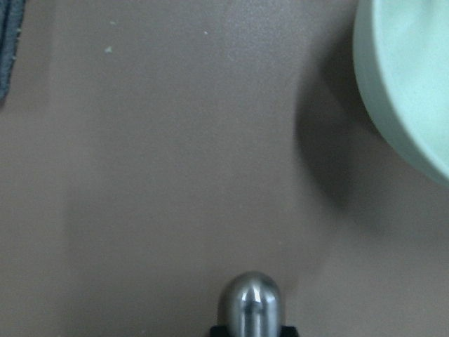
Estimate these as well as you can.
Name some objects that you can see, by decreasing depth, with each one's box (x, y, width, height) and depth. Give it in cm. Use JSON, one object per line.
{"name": "light green bowl", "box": [354, 0, 95, 186], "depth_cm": 15.8}
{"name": "dark blue cloth", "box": [0, 0, 25, 100], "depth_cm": 14.7}

